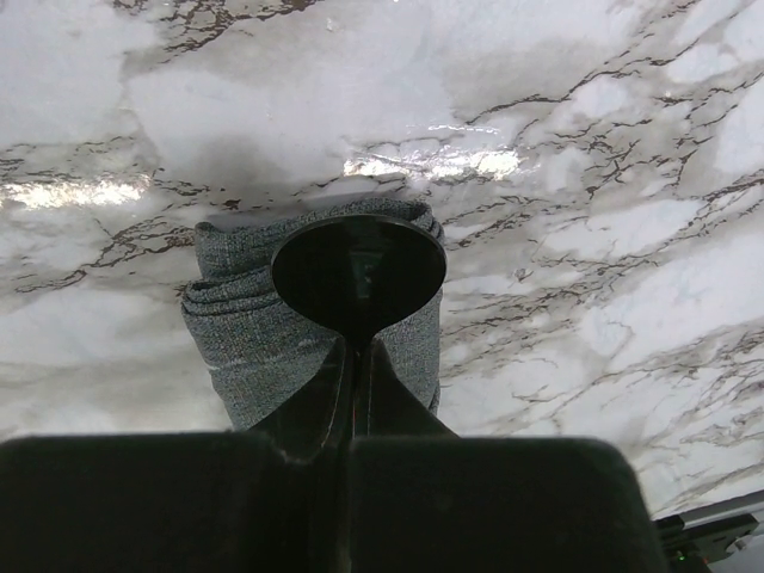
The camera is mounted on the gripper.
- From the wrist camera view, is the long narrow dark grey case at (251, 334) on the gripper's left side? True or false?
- True.
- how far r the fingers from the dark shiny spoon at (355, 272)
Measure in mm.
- 31mm.
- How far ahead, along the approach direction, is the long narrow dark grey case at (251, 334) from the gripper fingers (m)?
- 0.008m.
